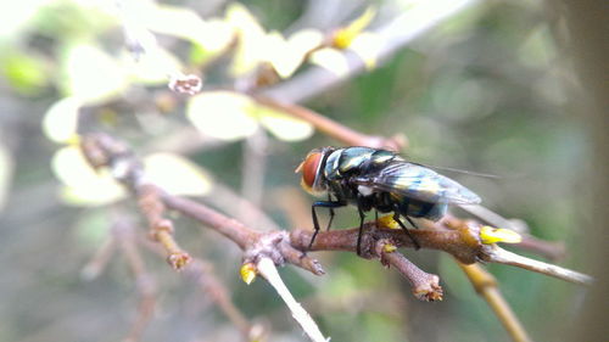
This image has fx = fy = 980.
In three-dimensional space, how far apart are the spot at pixel (x=603, y=233) and the thin twig located at (x=335, y=127), in metres? Roughly is fine. Number only.
0.03
What's the range from the camera to the fly, in metres? Roughly is fine. Number only.
0.05
Ranking the spot at pixel (x=596, y=39) and the thin twig located at (x=335, y=127) by distance from the camera, which comes out farther?
thin twig located at (x=335, y=127)
Estimate how far from the lens the brown branch located at (x=324, y=241) is. [metres] Roughly is fine. Number only.
0.05
what is distance of the spot at pixel (x=599, y=289) to the camera
[metres] Roughly is fine. Number only.
0.04
How far does the spot at pixel (x=596, y=39) sit from the spot at pixel (x=599, y=289), in metres? Roughly is fine. Number only.
0.01
What's the distance to the spot at pixel (x=603, y=233) from the camera position, in metres? Roughly is fine. Number only.
0.04
Check whether the distance from the camera to the spot at pixel (x=587, y=65) is below 0.06 m. Answer yes or no.
Yes
